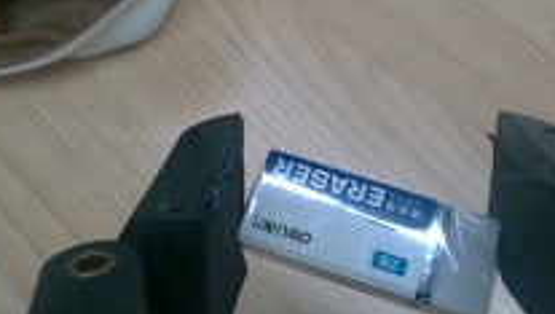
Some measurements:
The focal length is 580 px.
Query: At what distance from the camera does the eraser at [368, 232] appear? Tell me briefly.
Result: From where the picture was taken, the eraser at [368, 232] is about 0.081 meters away.
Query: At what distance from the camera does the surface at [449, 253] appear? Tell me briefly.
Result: From where the picture was taken, the surface at [449, 253] is about 0.081 meters away.
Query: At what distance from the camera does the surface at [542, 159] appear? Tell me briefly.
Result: From where the picture was taken, the surface at [542, 159] is about 0.080 meters away.
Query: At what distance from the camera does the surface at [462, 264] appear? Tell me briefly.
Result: From where the picture was taken, the surface at [462, 264] is about 0.081 meters away.
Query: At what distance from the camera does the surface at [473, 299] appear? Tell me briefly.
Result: From where the picture was taken, the surface at [473, 299] is about 0.080 meters away.
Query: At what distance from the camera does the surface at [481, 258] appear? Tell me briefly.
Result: From where the picture was taken, the surface at [481, 258] is about 0.082 meters away.
